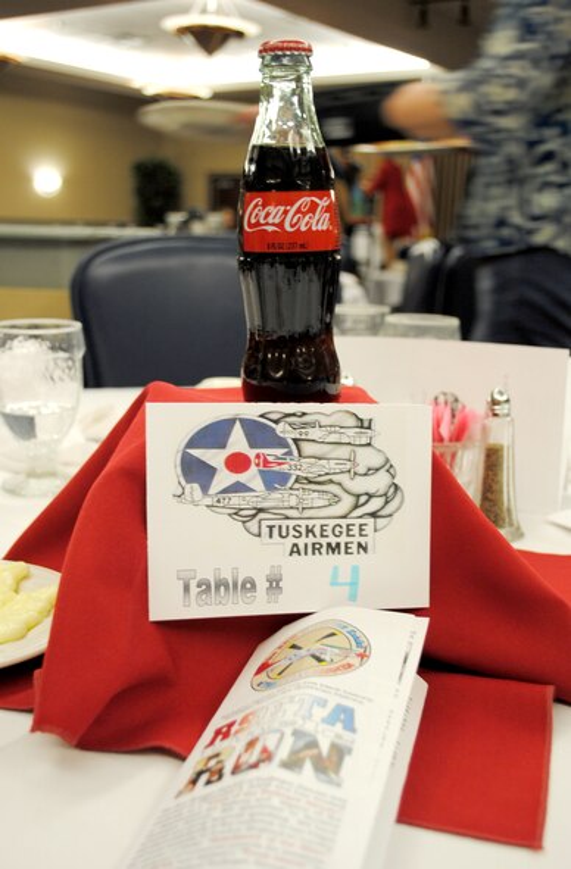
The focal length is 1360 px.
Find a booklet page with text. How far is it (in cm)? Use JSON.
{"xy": [300, 752], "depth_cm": 59.4}
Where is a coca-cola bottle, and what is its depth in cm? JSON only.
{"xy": [289, 240], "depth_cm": 77.4}
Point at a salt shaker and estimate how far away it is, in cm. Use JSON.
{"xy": [499, 466], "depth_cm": 91.8}
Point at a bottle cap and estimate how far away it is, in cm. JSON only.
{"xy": [284, 47], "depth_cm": 75.6}
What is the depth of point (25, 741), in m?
0.664
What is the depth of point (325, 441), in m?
0.704
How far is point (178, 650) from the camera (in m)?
0.697
